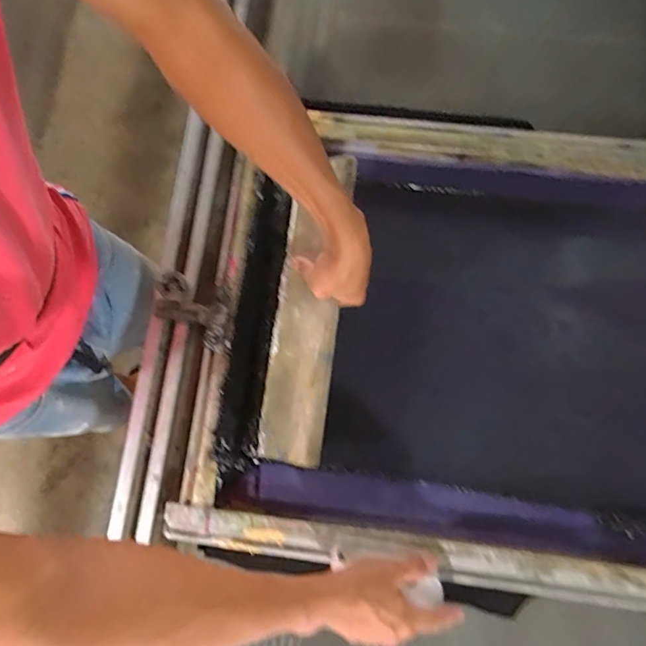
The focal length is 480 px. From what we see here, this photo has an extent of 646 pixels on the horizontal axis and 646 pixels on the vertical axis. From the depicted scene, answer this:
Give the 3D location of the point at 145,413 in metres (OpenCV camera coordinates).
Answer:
(-0.221, 0.112, 0.573)

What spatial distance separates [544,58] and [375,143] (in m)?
0.33

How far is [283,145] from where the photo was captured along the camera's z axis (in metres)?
0.44

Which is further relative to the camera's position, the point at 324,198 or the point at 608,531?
the point at 608,531

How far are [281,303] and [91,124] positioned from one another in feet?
3.83

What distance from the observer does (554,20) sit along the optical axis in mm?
749

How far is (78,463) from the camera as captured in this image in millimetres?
1224

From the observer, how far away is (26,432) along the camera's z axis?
610 mm

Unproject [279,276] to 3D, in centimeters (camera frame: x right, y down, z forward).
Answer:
(-5.5, -5.6, 58.3)

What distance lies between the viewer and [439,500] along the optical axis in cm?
57.2

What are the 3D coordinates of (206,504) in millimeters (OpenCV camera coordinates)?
(-137, 212, 541)

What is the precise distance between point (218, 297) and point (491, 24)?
60.3 cm

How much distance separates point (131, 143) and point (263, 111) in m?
1.17

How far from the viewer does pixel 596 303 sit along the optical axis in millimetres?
639

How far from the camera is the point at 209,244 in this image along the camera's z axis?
0.62 metres

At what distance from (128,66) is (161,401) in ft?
4.02

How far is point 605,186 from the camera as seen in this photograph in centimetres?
65.5

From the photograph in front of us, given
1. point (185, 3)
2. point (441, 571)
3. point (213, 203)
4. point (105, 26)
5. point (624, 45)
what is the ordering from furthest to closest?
point (105, 26) > point (624, 45) > point (213, 203) > point (441, 571) > point (185, 3)

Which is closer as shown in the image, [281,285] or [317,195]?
[317,195]

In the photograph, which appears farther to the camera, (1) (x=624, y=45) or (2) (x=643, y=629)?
(1) (x=624, y=45)

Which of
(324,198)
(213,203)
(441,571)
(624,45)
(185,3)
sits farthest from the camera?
(624,45)

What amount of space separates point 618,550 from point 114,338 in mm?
672

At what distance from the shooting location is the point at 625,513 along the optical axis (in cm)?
56.5
